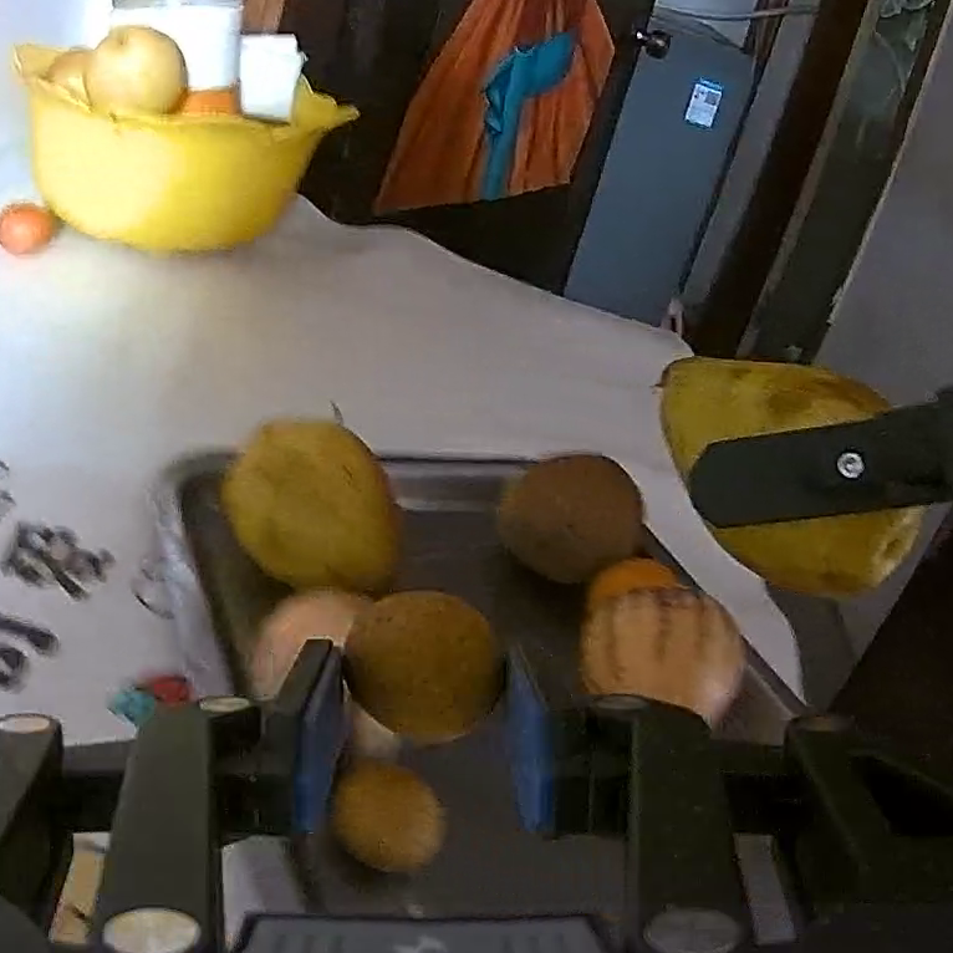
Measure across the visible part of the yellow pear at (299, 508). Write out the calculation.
Physical span ≈ 6.0 cm
Endpoints: (223, 508), (399, 508)
Span in pixels = 399 - 223 = 176 px
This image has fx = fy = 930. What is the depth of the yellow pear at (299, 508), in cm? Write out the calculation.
Distance from the camera = focal length × physical span / span in pixels = 930 × 6.0 / 176 = 31.7 cm
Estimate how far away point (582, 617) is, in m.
0.345
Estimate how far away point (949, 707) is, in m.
0.890
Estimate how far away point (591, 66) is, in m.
1.343
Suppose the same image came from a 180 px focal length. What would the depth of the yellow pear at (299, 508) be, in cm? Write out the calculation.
Distance from the camera = focal length × physical span / span in pixels = 180 × 6.0 / 176 = 6.1 cm
